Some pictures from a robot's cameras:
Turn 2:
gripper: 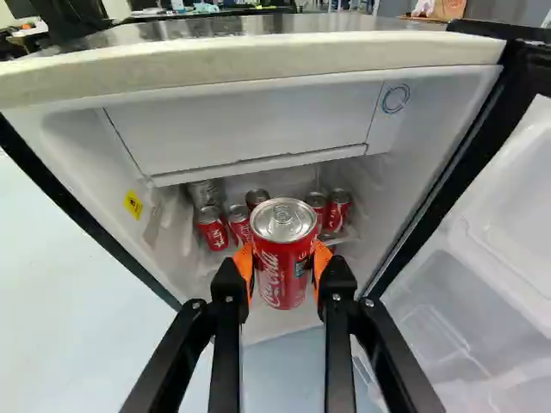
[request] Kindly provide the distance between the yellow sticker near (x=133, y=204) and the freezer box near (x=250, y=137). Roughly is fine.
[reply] 17 cm.
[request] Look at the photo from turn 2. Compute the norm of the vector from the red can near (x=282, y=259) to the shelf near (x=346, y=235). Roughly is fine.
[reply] 40 cm.
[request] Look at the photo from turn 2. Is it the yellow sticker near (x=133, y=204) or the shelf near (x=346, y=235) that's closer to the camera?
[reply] The yellow sticker.
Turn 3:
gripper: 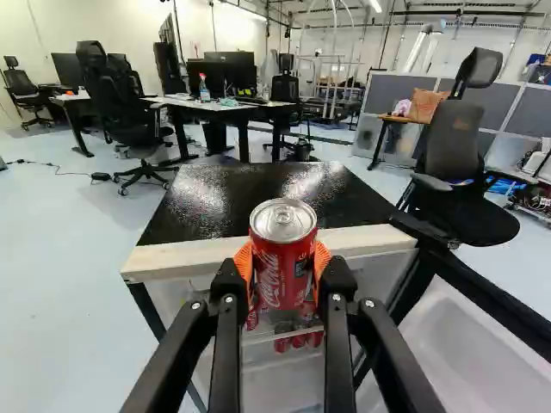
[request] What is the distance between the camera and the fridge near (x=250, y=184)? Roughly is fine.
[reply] 48 cm.
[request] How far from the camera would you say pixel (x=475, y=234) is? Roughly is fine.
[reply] 101 cm.
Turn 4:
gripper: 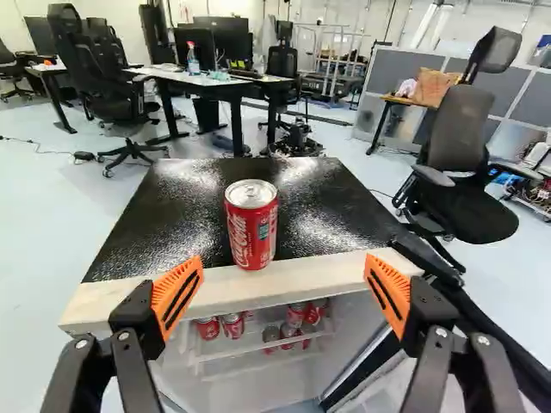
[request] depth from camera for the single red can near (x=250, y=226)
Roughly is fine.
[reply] 22 cm.
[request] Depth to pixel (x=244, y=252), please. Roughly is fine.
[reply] 24 cm.
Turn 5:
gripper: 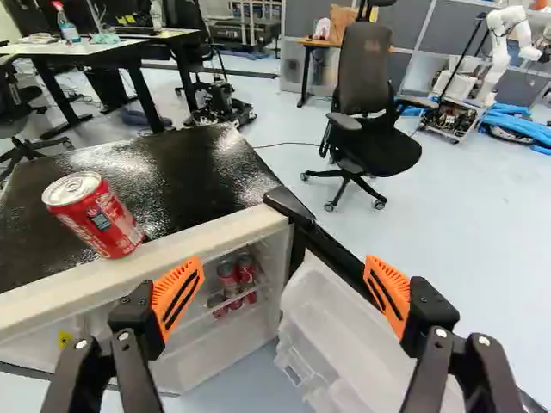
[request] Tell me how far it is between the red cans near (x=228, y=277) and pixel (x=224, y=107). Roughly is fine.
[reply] 213 cm.
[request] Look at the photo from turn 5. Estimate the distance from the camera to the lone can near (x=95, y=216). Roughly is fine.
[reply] 22 cm.
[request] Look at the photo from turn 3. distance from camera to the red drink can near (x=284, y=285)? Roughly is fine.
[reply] 18 cm.
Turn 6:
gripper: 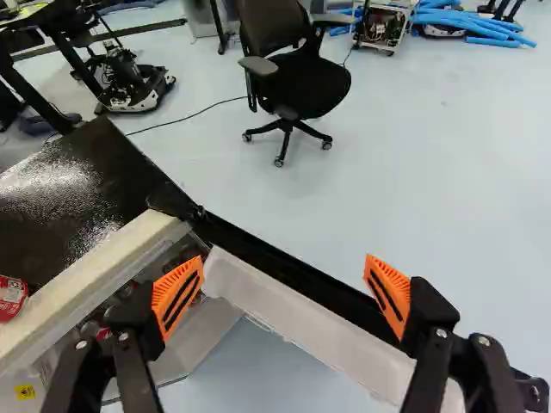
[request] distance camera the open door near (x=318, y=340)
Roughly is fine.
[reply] 32 cm.
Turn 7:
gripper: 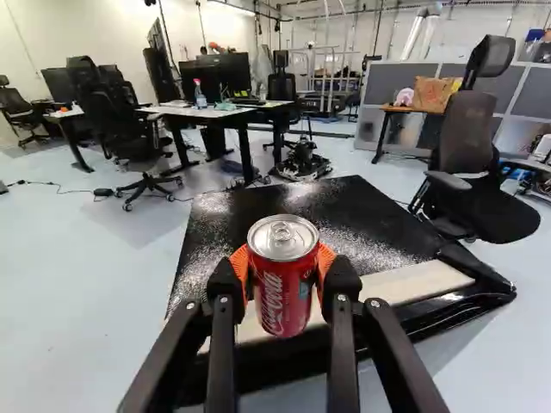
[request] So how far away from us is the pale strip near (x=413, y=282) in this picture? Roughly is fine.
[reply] 29 cm.
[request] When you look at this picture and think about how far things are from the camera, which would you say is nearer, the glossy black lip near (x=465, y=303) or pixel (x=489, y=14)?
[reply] The glossy black lip near (x=465, y=303).
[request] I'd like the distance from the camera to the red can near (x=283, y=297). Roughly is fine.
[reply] 16 cm.
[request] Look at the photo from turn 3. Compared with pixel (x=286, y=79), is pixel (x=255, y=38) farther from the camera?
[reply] Yes.
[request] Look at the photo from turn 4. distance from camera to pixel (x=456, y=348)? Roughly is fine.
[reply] 10 cm.
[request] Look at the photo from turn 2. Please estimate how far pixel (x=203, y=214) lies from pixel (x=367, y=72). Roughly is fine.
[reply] 38 cm.
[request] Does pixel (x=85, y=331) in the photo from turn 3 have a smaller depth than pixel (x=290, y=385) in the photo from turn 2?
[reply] No.
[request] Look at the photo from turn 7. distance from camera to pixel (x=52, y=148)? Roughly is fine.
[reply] 395 cm.
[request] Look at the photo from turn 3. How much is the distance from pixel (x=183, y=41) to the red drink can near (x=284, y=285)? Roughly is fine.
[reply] 706 cm.
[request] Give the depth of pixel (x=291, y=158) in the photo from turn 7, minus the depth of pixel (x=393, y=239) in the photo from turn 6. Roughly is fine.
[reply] 148 cm.
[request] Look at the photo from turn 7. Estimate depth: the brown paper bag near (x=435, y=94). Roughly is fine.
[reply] 218 cm.
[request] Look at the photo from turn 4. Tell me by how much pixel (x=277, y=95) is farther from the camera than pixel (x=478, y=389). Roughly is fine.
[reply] 221 cm.
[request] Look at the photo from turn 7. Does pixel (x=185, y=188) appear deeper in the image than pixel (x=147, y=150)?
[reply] Yes.
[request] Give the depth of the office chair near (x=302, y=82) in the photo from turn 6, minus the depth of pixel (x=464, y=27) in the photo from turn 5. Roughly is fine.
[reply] -120 cm.
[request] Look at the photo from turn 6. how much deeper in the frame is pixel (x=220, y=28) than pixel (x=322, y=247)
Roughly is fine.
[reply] 123 cm.
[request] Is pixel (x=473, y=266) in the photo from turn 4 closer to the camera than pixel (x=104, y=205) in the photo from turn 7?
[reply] Yes.
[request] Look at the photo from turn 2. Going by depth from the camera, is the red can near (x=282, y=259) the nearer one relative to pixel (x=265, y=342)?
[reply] Yes.
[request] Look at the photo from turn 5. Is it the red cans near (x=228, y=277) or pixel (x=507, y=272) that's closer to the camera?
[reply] The red cans near (x=228, y=277).
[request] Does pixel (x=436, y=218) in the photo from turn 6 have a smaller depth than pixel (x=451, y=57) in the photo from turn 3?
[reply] Yes.
